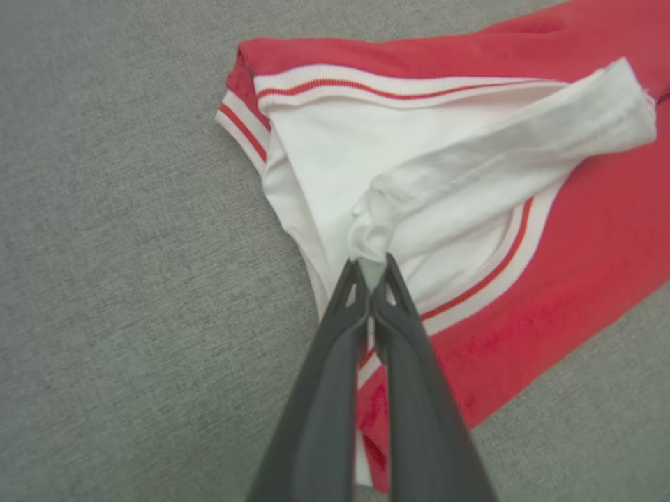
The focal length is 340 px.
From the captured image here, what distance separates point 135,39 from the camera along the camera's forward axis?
17.2cm

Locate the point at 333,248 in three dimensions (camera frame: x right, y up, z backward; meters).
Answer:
(0.000, 0.001, -0.122)

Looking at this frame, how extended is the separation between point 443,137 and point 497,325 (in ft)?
0.262

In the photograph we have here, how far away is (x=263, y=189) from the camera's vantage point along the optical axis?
5.58 inches

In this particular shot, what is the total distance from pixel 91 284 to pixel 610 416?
226mm

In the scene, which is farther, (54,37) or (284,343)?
(54,37)

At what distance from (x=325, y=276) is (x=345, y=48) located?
0.098 meters

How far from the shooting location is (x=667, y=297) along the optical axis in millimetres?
149

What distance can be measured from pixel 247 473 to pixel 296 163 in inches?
4.62

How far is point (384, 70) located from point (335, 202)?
0.063 metres

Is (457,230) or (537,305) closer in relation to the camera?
(457,230)

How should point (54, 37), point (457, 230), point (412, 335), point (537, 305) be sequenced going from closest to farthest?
point (412, 335)
point (457, 230)
point (537, 305)
point (54, 37)

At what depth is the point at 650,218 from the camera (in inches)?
5.90

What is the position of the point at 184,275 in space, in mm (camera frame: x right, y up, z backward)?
(-60, -10, -142)

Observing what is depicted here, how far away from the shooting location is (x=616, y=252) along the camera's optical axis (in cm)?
14.6

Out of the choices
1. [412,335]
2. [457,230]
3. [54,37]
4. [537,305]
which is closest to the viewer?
[412,335]

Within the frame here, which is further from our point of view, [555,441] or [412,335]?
[555,441]

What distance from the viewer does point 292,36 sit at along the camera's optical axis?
0.566 feet

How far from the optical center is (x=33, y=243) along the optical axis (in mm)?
144

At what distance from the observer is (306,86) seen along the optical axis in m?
0.135

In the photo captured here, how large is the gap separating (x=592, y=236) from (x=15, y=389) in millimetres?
246

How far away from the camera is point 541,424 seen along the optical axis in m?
0.137

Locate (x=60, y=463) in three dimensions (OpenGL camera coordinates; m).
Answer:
(-0.100, -0.078, -0.127)
